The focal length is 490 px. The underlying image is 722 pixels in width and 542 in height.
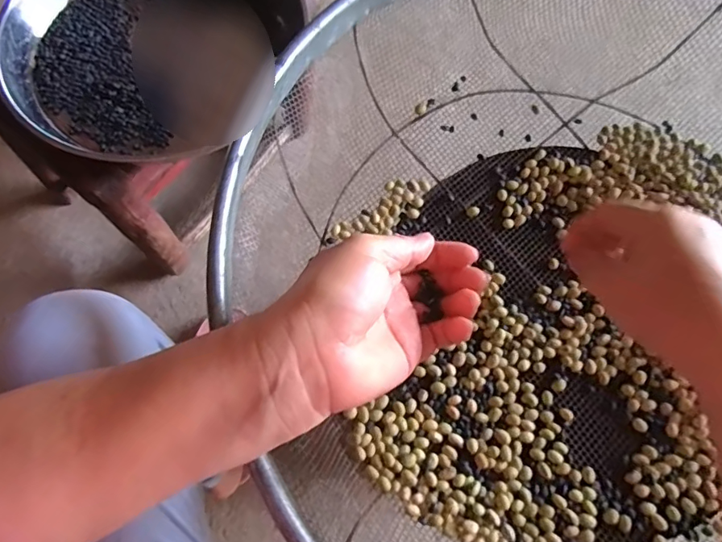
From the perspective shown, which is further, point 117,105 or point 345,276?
point 117,105

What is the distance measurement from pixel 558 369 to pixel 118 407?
0.31 m

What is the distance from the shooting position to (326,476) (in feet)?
2.31

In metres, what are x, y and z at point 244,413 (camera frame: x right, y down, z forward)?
(-0.053, 0.064, 0.216)

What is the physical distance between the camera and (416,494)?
335 millimetres

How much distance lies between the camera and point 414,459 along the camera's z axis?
34.3 cm

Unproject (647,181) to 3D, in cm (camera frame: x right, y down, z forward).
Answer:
(22.7, -7.3, 43.4)

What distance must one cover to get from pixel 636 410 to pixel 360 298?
10.41 inches

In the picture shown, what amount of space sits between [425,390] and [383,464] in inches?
2.39

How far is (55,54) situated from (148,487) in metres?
0.52

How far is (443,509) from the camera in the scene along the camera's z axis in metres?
0.34

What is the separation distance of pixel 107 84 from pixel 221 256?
14.13 inches

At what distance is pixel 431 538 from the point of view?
68.4 cm

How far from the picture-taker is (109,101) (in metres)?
0.49

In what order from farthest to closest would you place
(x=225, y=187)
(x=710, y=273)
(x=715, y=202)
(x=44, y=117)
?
(x=44, y=117), (x=715, y=202), (x=225, y=187), (x=710, y=273)

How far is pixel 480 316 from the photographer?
388mm

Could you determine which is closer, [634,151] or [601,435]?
[601,435]

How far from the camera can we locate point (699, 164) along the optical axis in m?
0.45

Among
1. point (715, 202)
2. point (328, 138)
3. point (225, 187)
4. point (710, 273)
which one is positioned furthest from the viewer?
point (328, 138)

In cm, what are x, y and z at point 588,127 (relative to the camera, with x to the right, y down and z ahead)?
(18.8, -12.2, 44.5)

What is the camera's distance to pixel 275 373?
216 millimetres

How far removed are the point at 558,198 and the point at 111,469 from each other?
376 millimetres

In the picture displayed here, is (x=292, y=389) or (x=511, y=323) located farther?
(x=511, y=323)
